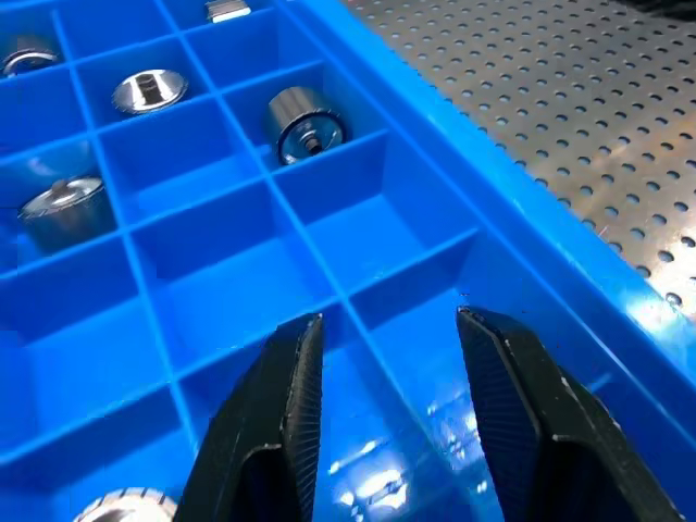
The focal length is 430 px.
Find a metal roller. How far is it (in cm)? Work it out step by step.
Pixel: (306, 125)
Edge pixels: (269, 135), (335, 107)
Size in the image = √((335 - 269)² + (135 - 107)²) = 72 px
True size ≈ 3.1 cm
Distance from the camera = focal length × true size / size in the image = 430 × 3.1 / 72 = 18.5 cm
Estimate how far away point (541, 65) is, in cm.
27.6
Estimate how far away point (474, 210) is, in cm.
13.7
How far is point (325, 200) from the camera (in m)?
0.18
